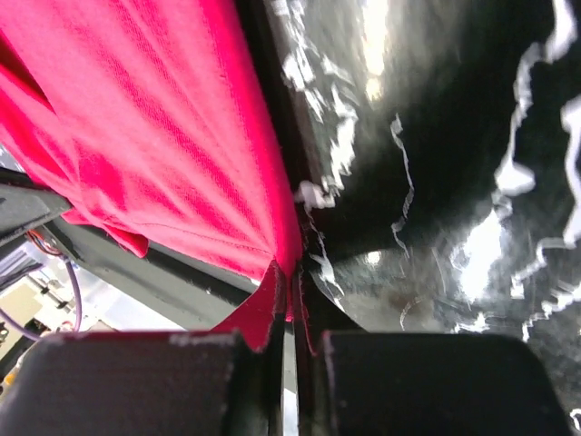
If I'm looking through this camera, how far away is the red shirt at pixel (163,136), in inches?
Answer: 5.0
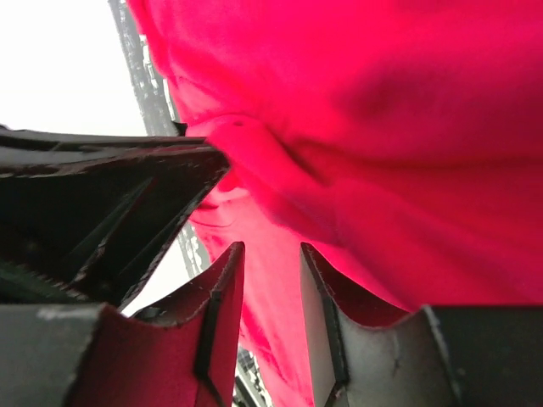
If I'm looking through this camera, how far away is point (301,114), in inches?
Answer: 4.9
